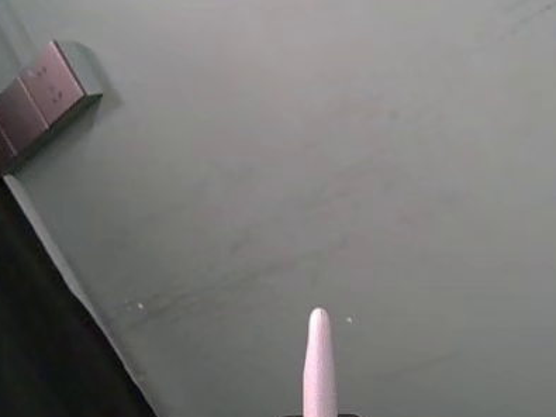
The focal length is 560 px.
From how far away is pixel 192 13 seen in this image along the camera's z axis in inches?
28.00

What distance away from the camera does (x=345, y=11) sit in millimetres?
632

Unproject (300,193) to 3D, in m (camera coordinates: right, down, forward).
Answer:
(0.029, -0.019, 0.718)

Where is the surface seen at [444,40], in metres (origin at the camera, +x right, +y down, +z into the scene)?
(0.178, -0.180, 0.597)

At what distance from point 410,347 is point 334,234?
177 mm

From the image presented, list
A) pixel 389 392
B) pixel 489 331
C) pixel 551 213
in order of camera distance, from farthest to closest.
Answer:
pixel 389 392
pixel 489 331
pixel 551 213

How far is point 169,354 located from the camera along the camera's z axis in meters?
0.897

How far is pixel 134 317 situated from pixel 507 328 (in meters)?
0.572

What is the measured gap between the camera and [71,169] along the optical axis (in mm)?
872

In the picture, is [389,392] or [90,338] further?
[90,338]

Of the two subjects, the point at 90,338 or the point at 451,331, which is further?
the point at 90,338

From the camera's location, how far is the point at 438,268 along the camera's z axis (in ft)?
2.194

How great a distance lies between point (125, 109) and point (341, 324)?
42.8cm

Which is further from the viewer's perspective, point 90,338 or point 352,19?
point 90,338

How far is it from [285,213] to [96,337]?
0.411 metres

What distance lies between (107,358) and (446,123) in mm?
646

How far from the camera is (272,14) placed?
2.190 feet

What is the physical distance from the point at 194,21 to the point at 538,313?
54.8 centimetres

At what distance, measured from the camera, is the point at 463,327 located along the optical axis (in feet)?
2.215

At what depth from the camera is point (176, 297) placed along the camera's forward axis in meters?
0.857

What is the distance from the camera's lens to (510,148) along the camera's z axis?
59.8cm

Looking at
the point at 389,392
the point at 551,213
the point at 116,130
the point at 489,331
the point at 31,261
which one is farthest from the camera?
the point at 31,261

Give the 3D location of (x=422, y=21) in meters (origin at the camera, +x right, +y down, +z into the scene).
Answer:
(0.156, -0.201, 0.601)
